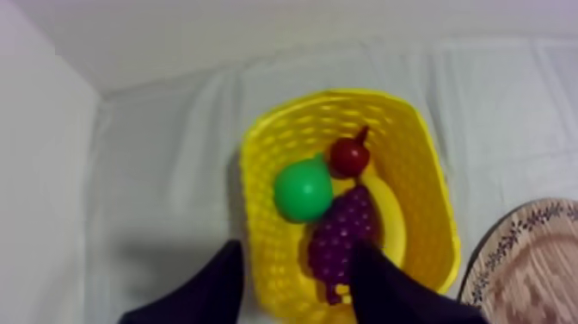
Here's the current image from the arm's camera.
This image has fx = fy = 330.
Can I get the width of the green pear @ (302, 191)?
Options: 6.9 centimetres | 52.5 centimetres | 26.8 centimetres | 13.6 centimetres
6.9 centimetres
Checking: how far is the small red fruit @ (350, 157) from my camera right now?
Options: 141.3 centimetres | 39.2 centimetres | 74.4 centimetres
39.2 centimetres
In three-dimensional space, how far apart are the small red fruit @ (350, 157) and the green pear @ (302, 191)?
Options: 7.4 centimetres | 3.7 centimetres
7.4 centimetres
